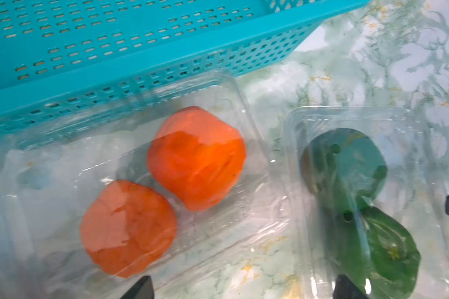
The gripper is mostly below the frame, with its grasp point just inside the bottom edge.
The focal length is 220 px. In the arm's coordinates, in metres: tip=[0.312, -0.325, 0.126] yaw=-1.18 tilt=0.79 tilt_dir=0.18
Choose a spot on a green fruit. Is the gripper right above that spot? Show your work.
Green fruit: at (370, 247)
Spot straight below the gripper: (214, 259)
Offset right in the image ≈ 0.119 m
Offset up in the image ≈ 0.010 m
Image right, in the arm's axes = (cos(yaw), sin(yaw)) = (cos(-1.18), sin(-1.18)) = (0.381, -0.925)
Image up, in the arm's axes = (-sin(yaw), cos(yaw)) = (0.925, 0.381)
Move = offset right × image right + offset up × image up = 0.119 × (0.381, -0.925) + 0.010 × (0.925, 0.381) = (0.055, -0.106) m
Target = tip + move = (0.312, -0.325) + (0.055, -0.106) = (0.367, -0.431) m
Length of the move = √(0.055² + (-0.106)²) = 0.119 m
Lined up (within 0.02 m)? 0.119 ≥ 0.02, so no
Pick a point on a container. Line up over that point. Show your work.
Container: at (58, 162)
Spot straight below the gripper: (214, 259)
Offset right in the image ≈ -0.143 m
Offset up in the image ≈ 0.079 m
Image right, in the arm's axes = (cos(yaw), sin(yaw)) = (cos(-1.18), sin(-1.18)) = (0.381, -0.925)
Image up, in the arm's axes = (-sin(yaw), cos(yaw)) = (0.925, 0.381)
Move = offset right × image right + offset up × image up = -0.143 × (0.381, -0.925) + 0.079 × (0.925, 0.381) = (0.019, 0.162) m
Target = tip + move = (0.312, -0.325) + (0.019, 0.162) = (0.331, -0.163) m
Length of the move = √(0.019² + 0.162²) = 0.163 m
Lined up to begin with (within 0.02 m)? 0.163 ≥ 0.02, so no
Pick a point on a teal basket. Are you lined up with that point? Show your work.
Teal basket: at (29, 49)
Spot straight below the gripper: (214, 259)
Offset right in the image ≈ -0.187 m
Offset up in the image ≈ 0.183 m
Image right, in the arm's axes = (cos(yaw), sin(yaw)) = (cos(-1.18), sin(-1.18)) = (0.381, -0.925)
Image up, in the arm's axes = (-sin(yaw), cos(yaw)) = (0.925, 0.381)
Move = offset right × image right + offset up × image up = -0.187 × (0.381, -0.925) + 0.183 × (0.925, 0.381) = (0.098, 0.243) m
Target = tip + move = (0.312, -0.325) + (0.098, 0.243) = (0.410, -0.082) m
Length of the move = √(0.098² + 0.243²) = 0.262 m
Lined up (within 0.02 m)? 0.262 ≥ 0.02, so no
